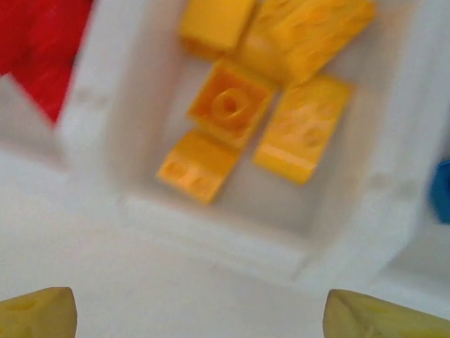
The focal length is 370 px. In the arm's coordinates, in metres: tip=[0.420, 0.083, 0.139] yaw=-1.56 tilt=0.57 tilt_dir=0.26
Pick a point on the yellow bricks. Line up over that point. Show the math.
Yellow bricks: pixel (271, 93)
Going straight down, the gripper lands at: (225, 260)
Offset right in the picture: about 0.022 m
Offset up in the picture: about 0.080 m
Picture right, in the arm's axes = (cos(yaw), sin(yaw)) = (cos(-1.56), sin(-1.56)) = (0.011, -1.000)
Picture up, in the arm's axes = (-sin(yaw), cos(yaw)) = (1.000, 0.011)
Move = offset right * picture right + offset up * picture up = 0.022 * (0.011, -1.000) + 0.080 * (1.000, 0.011) = (0.080, -0.021) m
Target = tip + move = (0.420, 0.083) + (0.080, -0.021) = (0.500, 0.062) m
Length of the move = sqrt(0.080^2 + (-0.021)^2) = 0.083 m
Lined up before moving (within 0.02 m)? 0.083 >= 0.02, so no
